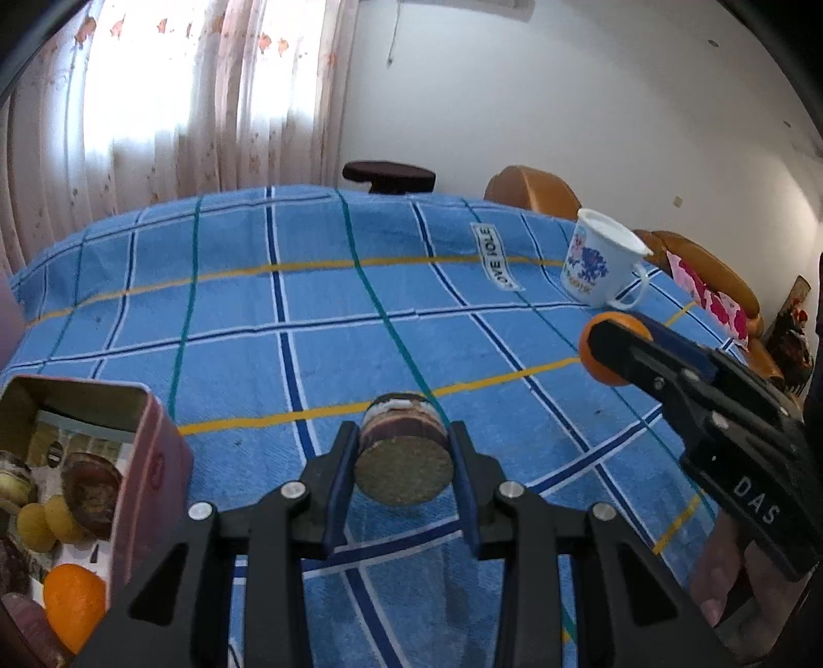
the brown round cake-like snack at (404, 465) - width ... 2.8 cm
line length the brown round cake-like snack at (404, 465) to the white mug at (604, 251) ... 31.9 cm
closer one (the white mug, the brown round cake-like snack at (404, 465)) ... the brown round cake-like snack
